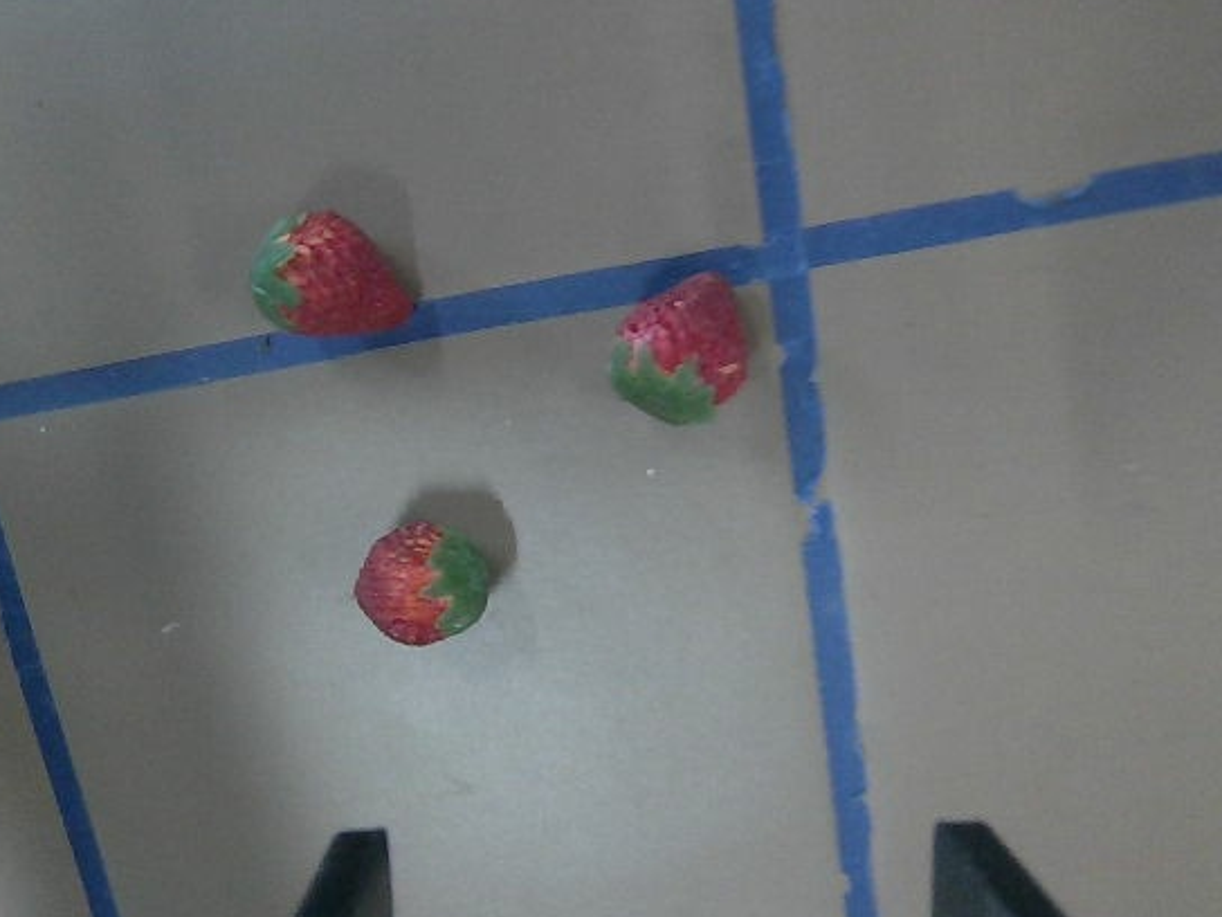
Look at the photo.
true width of the strawberry near (322, 282): 3.3 centimetres
camera range to the strawberry near (322, 282): 24.5 centimetres
